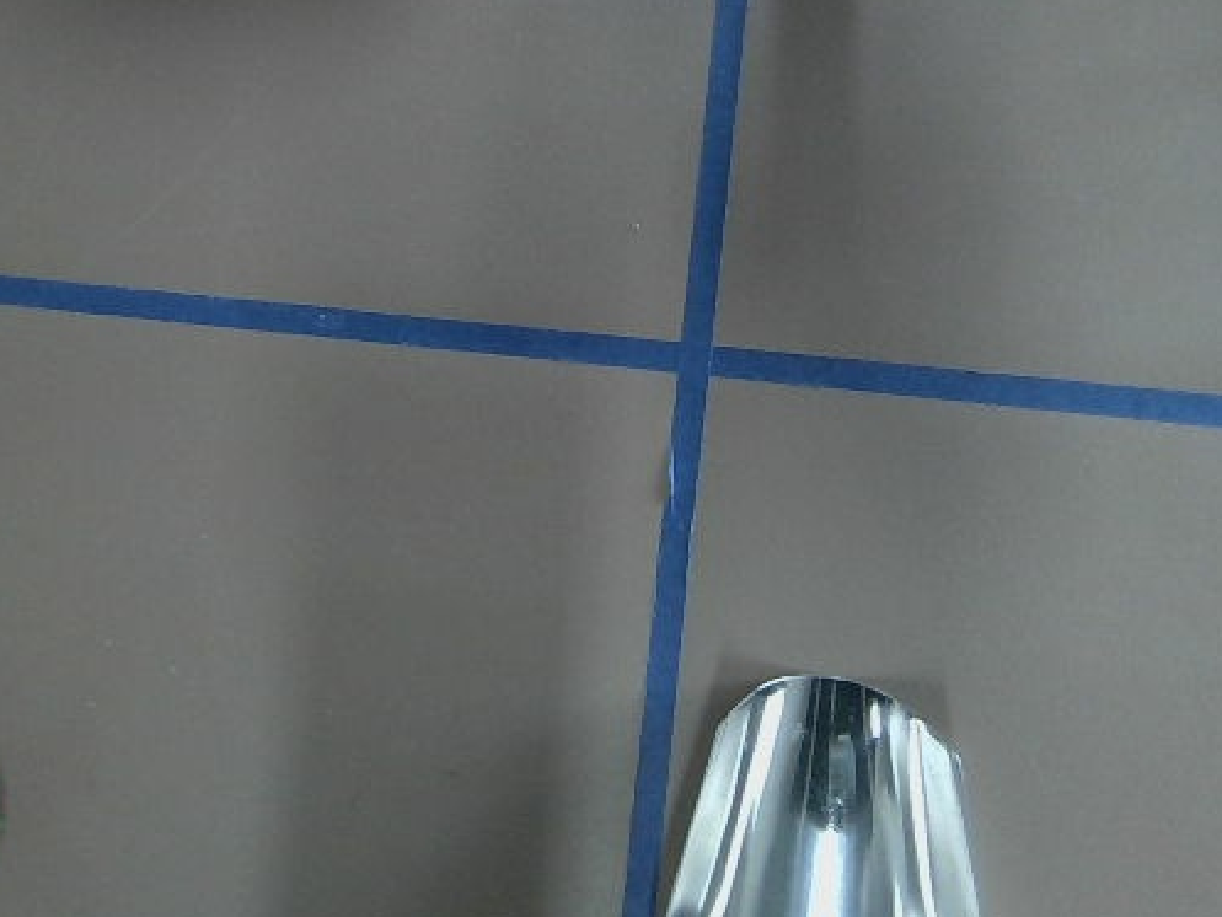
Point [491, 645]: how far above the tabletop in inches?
0.0
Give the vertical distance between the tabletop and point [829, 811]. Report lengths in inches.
0.6
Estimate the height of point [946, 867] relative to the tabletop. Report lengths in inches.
0.7
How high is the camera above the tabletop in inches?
14.4
